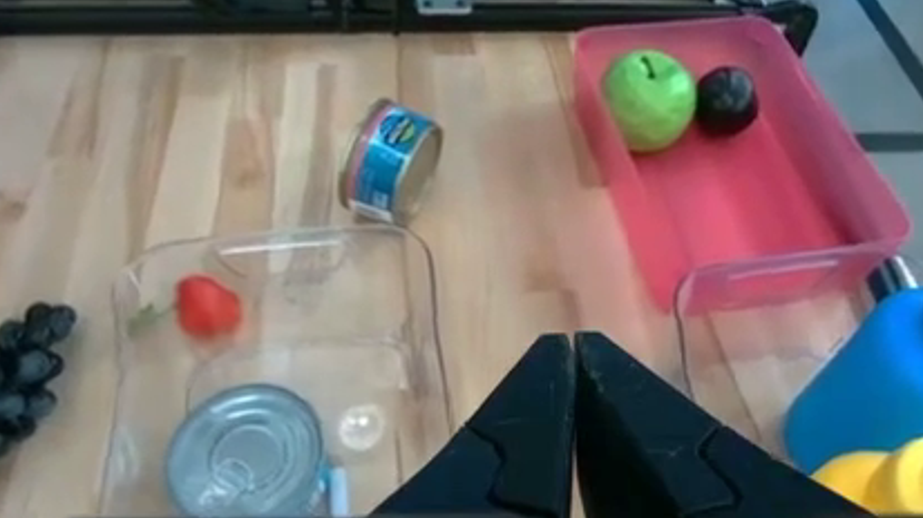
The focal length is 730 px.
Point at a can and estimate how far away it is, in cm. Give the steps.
Position in the image: (394, 152)
Opposite edges: (365, 218), (413, 112)
Apparent span = sqrt((413 - 365)^2 + (218 - 112)^2) = 116 px
Physical span: about 8.2 cm
Depth = focal length * physical span / apparent span = 730 * 8.2 / 116 = 51.6 cm
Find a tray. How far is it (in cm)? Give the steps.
Position in the image: (772, 190)
Opposite edges: (613, 202), (835, 111)
Apparent span = sqrt((835 - 613)^2 + (202 - 111)^2) = 240 px
Physical span: about 19.7 cm
Depth = focal length * physical span / apparent span = 730 * 19.7 / 240 = 59.9 cm
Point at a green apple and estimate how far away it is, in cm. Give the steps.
Position in the image: (646, 85)
Opposite edges: (631, 54), (673, 139)
Apparent span = sqrt((673 - 631)^2 + (139 - 54)^2) = 95 px
Physical span: about 7.7 cm
Depth = focal length * physical span / apparent span = 730 * 7.7 / 95 = 59.2 cm
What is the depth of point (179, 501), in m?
0.385
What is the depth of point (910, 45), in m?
2.275
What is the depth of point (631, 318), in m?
0.524
